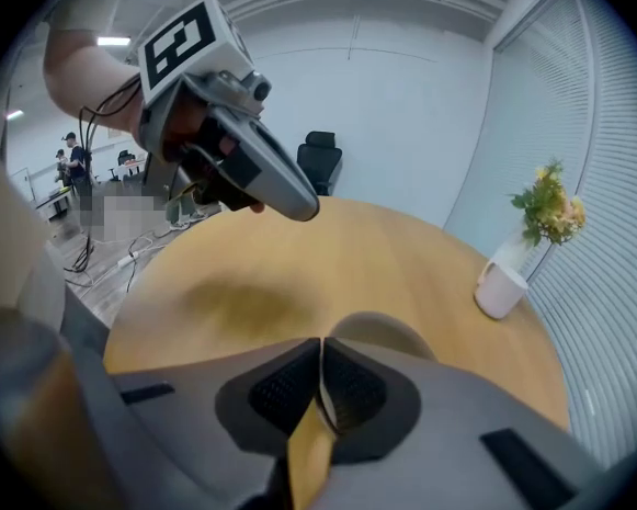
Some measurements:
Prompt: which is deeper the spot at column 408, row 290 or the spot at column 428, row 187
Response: the spot at column 428, row 187

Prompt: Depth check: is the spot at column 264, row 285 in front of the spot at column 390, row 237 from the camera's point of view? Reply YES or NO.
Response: YES

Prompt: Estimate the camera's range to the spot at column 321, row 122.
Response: 156.9 cm

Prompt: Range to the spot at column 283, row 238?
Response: 36.8 cm

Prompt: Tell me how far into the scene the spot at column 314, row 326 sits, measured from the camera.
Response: 20.4 cm

